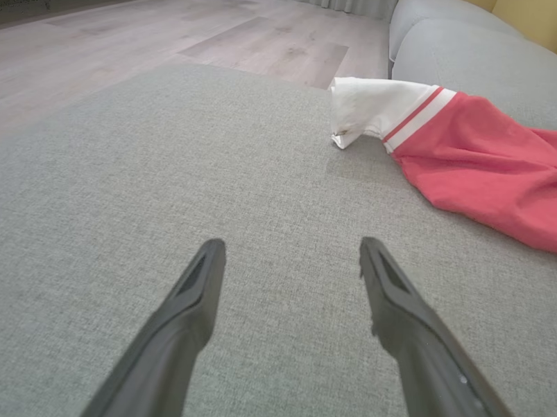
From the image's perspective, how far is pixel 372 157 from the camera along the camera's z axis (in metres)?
0.29

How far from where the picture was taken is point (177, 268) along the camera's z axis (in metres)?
0.19

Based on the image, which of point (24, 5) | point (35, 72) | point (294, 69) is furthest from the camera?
point (24, 5)

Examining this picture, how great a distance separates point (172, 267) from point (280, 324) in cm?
6.8

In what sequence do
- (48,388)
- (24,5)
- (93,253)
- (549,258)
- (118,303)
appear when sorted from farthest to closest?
(24,5) → (549,258) → (93,253) → (118,303) → (48,388)

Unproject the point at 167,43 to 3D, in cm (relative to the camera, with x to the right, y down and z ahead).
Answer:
(-55.1, -82.4, 171.7)

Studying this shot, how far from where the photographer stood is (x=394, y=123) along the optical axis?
263 millimetres

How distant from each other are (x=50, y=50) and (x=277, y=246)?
1693mm

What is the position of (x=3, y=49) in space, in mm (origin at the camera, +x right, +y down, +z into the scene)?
(-1106, -642, 1372)

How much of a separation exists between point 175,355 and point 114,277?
13.2cm

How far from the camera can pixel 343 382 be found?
15.3 centimetres

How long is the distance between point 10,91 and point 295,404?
4.547 ft

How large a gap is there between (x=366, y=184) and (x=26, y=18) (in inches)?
86.21

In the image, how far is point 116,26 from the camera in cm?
182.0

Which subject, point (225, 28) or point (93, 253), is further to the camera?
point (225, 28)

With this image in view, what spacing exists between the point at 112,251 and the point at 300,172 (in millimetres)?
142

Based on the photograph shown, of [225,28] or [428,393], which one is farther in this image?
[225,28]

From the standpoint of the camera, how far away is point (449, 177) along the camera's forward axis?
9.74 inches

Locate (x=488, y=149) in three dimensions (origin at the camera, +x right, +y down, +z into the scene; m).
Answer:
(0.161, -0.046, 0.253)

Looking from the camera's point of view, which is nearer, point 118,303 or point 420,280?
point 118,303

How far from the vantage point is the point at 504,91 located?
625 mm

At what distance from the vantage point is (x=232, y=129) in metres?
0.31

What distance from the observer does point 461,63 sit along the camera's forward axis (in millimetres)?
768
